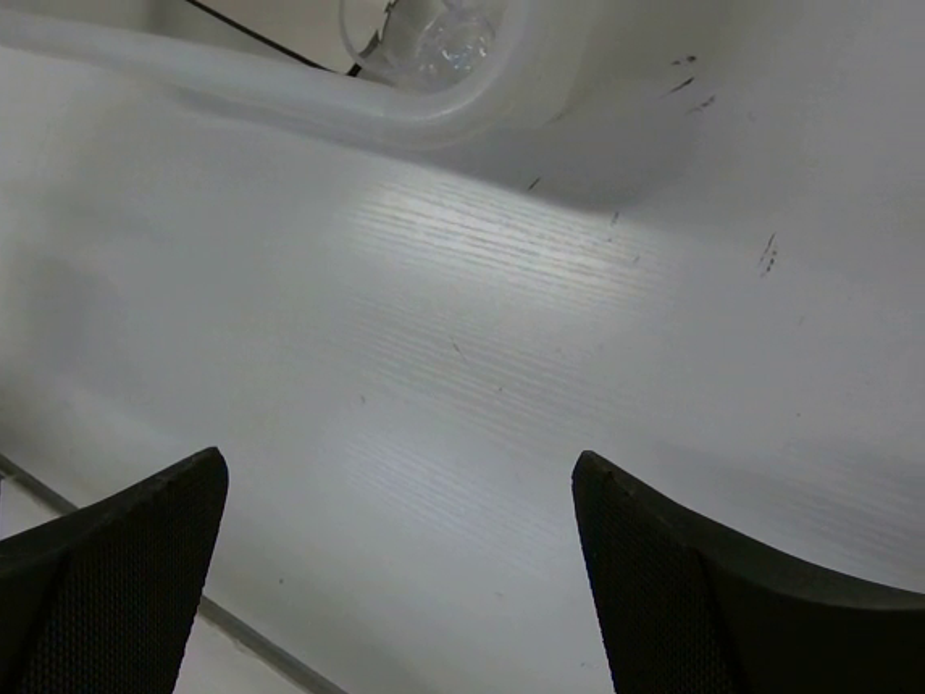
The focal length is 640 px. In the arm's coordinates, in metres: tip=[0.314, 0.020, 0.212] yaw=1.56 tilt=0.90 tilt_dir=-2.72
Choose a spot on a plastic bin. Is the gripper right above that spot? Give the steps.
Plastic bin: pixel (522, 87)
Going straight down, the gripper lands at: (595, 395)
Error right in the picture ≈ 0.003 m
Error up in the picture ≈ 0.111 m
Picture right, in the arm's axes = (cos(yaw), sin(yaw)) = (cos(1.56), sin(1.56)) = (0.011, 1.000)
Picture up, in the arm's axes = (-sin(yaw), cos(yaw)) = (-1.000, 0.011)
Move = error right * picture right + error up * picture up = 0.003 * (0.011, 1.000) + 0.111 * (-1.000, 0.011) = (-0.111, 0.004) m
New position = tip + move = (0.314, 0.020) + (-0.111, 0.004) = (0.203, 0.024) m
Length of the move = sqrt((-0.111)^2 + 0.004^2) = 0.111 m
Lined up (within 0.02 m)? 0.111 >= 0.02, so no
